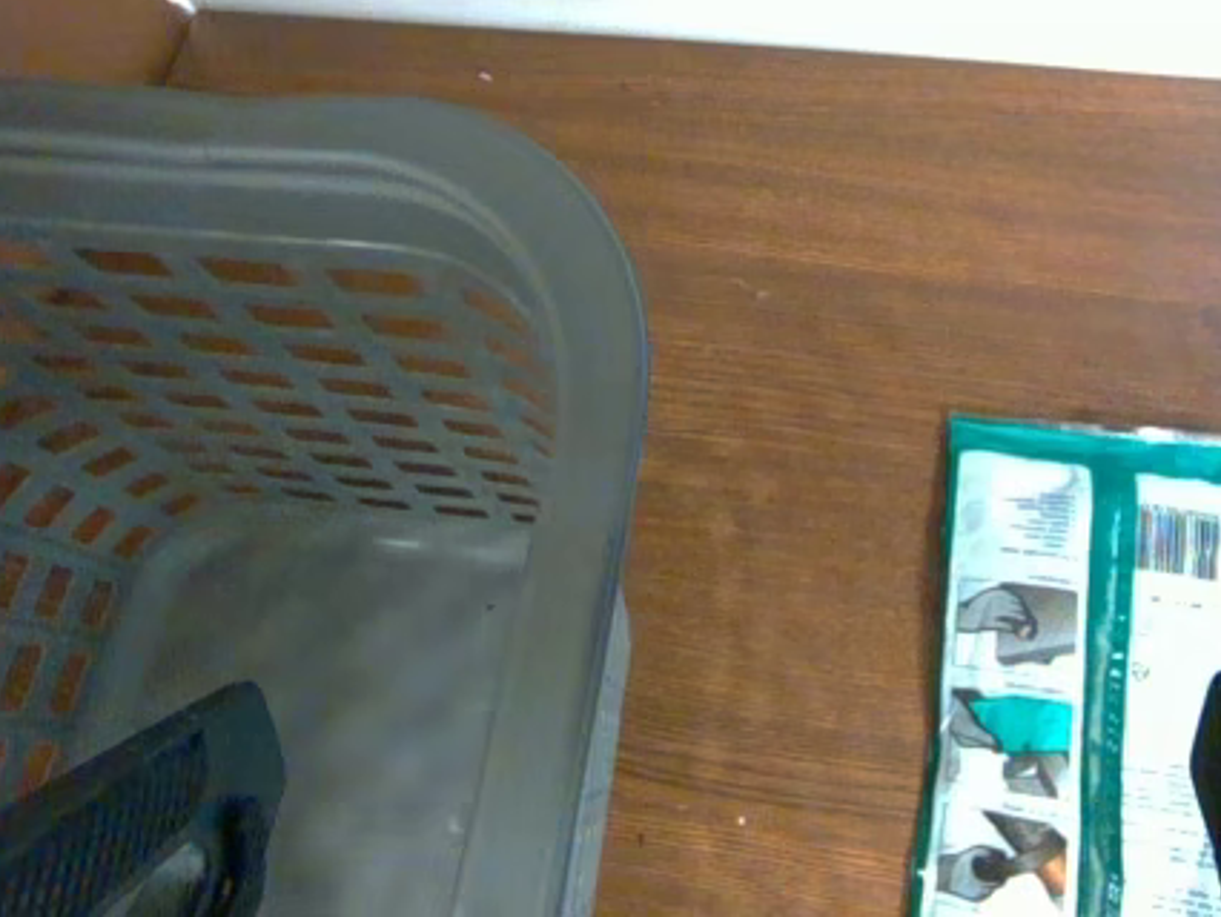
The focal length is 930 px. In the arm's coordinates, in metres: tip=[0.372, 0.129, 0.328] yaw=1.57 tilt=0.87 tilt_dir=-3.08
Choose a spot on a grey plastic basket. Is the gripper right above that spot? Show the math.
Grey plastic basket: at (233, 330)
Spot straight below the gripper: (790, 789)
Error right in the image ~ -0.155 m
Error up in the image ~ 0.117 m
Image right, in the arm's axes = (cos(yaw), sin(yaw)) = (cos(1.57), sin(1.57)) = (0.001, 1.000)
Image up, in the arm's axes = (-sin(yaw), cos(yaw)) = (-1.000, 0.001)
Move = error right * image right + error up * image up = -0.155 * (0.001, 1.000) + 0.117 * (-1.000, 0.001) = (-0.117, -0.155) m
Goal = tip + move = (0.372, 0.129) + (-0.117, -0.155) = (0.255, -0.026) m
Length of the move = sqrt((-0.117)**2 + (-0.155)**2) = 0.194 m
Lined up (within 0.02 m)? 0.194 >= 0.02, so no
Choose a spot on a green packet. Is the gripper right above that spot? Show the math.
Green packet: at (1099, 520)
Spot straight below the gripper: (790, 789)
Error right in the image ~ 0.143 m
Error up in the image ~ 0.114 m
Image right, in the arm's axes = (cos(yaw), sin(yaw)) = (cos(1.57), sin(1.57)) = (0.001, 1.000)
Image up, in the arm's axes = (-sin(yaw), cos(yaw)) = (-1.000, 0.001)
Move = error right * image right + error up * image up = 0.143 * (0.001, 1.000) + 0.114 * (-1.000, 0.001) = (-0.114, 0.143) m
Goal = tip + move = (0.372, 0.129) + (-0.114, 0.143) = (0.258, 0.272) m
Length of the move = sqrt((-0.114)**2 + 0.143**2) = 0.183 m
Lined up (within 0.02 m)? 0.183 >= 0.02, so no
